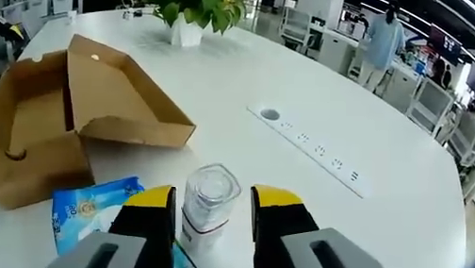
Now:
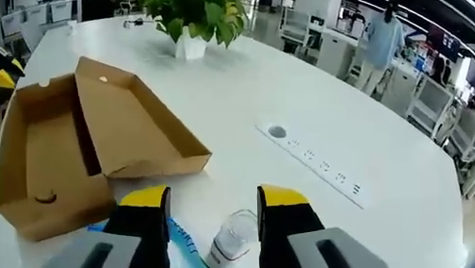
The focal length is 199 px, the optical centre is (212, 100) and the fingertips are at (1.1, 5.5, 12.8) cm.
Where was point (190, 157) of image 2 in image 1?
[169, 124]
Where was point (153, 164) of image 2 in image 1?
[131, 129]
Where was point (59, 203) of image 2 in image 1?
[31, 162]
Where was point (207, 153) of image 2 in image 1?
[191, 125]
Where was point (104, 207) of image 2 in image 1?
[79, 173]
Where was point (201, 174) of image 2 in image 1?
[184, 149]
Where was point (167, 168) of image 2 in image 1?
[148, 137]
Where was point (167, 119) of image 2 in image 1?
[154, 94]
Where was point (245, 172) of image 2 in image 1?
[233, 150]
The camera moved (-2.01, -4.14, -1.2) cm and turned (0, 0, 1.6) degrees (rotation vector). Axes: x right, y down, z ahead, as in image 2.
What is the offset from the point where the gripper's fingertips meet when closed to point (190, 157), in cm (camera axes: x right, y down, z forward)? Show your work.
Match in image 1: (169, 124)
Lens distortion: small
Without the rotation = (169, 124) rotated by (0, 0, -1.6) degrees = (170, 125)
Shift in y = 125 - 157 = -32 px
Pixels from centre = 125 - 100 = 25 px
Depth = (focal length × move down - pixels from centre × move ahead) / shift = (199 × (-4.14) - 25 × (-1.2)) / (-32) = (-823.86 - (-30)) / (-32) = -793.86 / (-32) = 24.8 cm
Right of the camera ≈ -3.0 cm
Down from the camera ≈ 7.4 cm
From the fingertips = (right, down, depth) - fingertips = (-3.0, 7.4, 24.8) - (1.1, 5.5, 12.8) = (-4.1, 1.9, 12.0) cm
Would closing now pinch that exact spot? no
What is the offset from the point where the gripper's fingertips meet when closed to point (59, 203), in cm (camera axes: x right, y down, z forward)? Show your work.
Match in image 1: (31, 162)
Lens distortion: too large to triangulate
Depth ≈ 14.4 cm
Right of the camera ≈ -16.4 cm
Down from the camera ≈ 11.0 cm
From the fingertips = (right, down, depth) - fingertips = (-16.4, 11.0, 14.4) - (1.1, 5.5, 12.8) = (-17.5, 5.5, 1.6) cm
Would closing now pinch that exact spot? no
